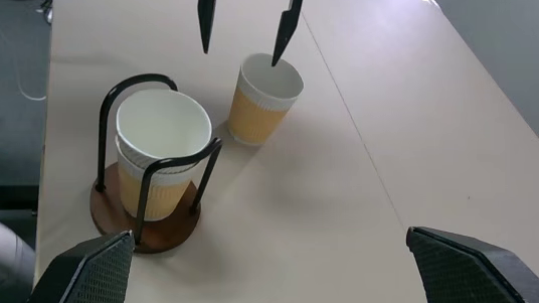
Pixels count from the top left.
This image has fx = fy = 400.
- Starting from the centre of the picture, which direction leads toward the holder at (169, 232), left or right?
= left
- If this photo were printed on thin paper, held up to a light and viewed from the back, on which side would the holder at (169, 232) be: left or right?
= right
